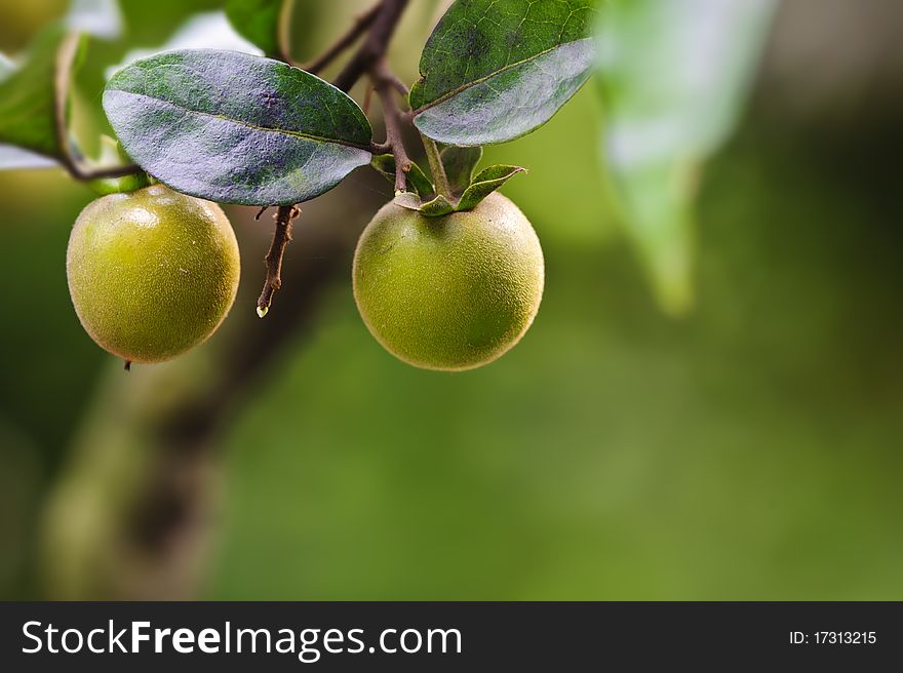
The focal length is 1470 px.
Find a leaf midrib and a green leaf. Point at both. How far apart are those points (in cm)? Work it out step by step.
Leaf midrib: pixel (249, 124), depth ~ 30.4 cm
Green leaf: pixel (235, 125), depth ~ 30.4 cm
Offset in the image plane ~ 0.3 cm
Depth offset = 30.4 - 30.4 = 0.0 cm
Straight-line distance = sqrt(offset in the image plane**2 + depth offset**2) = sqrt(0.3**2 + 0.0**2) = 0.3 cm
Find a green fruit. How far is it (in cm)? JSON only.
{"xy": [449, 283], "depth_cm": 31.5}
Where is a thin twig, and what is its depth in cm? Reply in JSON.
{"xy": [391, 121], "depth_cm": 30.8}
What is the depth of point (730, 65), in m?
0.281
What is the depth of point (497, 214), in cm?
32.0
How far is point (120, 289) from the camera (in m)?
0.323
